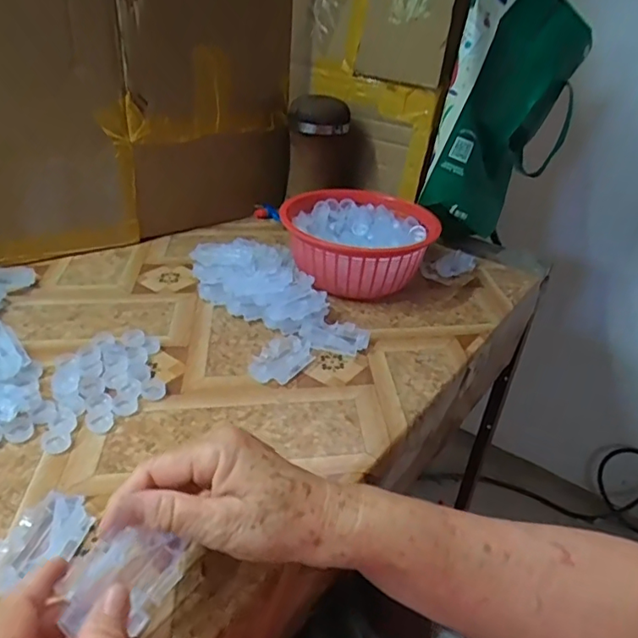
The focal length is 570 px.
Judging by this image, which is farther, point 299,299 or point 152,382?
point 299,299

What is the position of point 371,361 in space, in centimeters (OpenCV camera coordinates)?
(5.3, 4.3, 57.4)

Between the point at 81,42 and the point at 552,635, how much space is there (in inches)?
27.07

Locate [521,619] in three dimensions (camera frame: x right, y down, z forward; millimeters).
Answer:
(112, 166, 314)

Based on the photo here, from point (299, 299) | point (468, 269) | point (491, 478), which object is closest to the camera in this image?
point (299, 299)

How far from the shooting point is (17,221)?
0.687m

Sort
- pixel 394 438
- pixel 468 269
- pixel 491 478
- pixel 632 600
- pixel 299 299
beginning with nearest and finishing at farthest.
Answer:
pixel 632 600
pixel 394 438
pixel 299 299
pixel 468 269
pixel 491 478

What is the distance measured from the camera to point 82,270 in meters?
0.684

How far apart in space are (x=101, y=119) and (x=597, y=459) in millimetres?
1337

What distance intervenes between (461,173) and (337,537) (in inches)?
25.90

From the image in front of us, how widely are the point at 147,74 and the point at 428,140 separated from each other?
434 mm

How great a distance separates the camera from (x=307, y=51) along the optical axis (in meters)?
0.892

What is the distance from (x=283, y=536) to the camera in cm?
29.6

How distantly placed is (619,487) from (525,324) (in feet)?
2.874

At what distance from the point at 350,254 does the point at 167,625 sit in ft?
1.352

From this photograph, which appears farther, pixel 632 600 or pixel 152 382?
pixel 152 382

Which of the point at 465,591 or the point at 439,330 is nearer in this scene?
the point at 465,591

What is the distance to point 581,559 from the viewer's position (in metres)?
0.320

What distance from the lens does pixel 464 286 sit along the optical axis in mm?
760

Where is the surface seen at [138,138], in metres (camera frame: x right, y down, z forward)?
(-0.228, -0.228, 0.719)

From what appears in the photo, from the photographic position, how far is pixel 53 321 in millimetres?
585

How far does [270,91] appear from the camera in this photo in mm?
824

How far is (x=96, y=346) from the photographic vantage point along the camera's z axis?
544 millimetres
